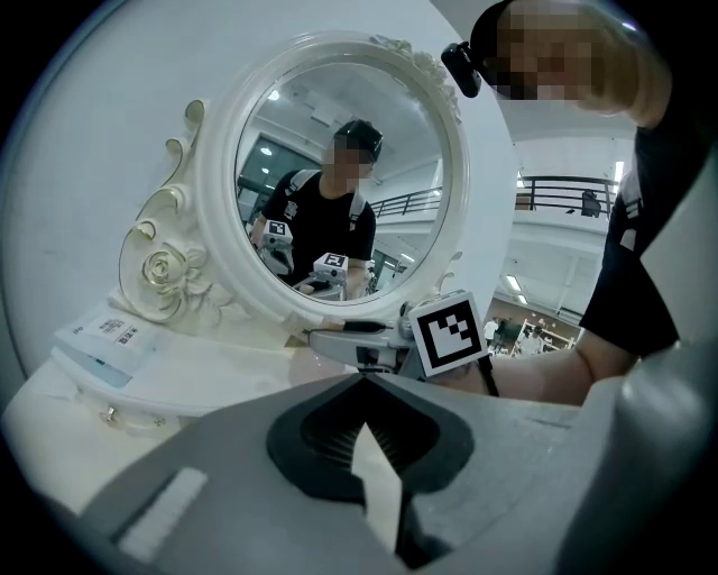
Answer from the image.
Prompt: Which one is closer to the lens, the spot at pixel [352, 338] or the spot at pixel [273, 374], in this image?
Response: That would be the spot at pixel [352, 338].

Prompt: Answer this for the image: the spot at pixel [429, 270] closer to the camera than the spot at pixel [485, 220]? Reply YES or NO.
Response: YES

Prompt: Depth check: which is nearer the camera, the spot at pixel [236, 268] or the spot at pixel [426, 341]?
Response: The spot at pixel [426, 341] is closer.

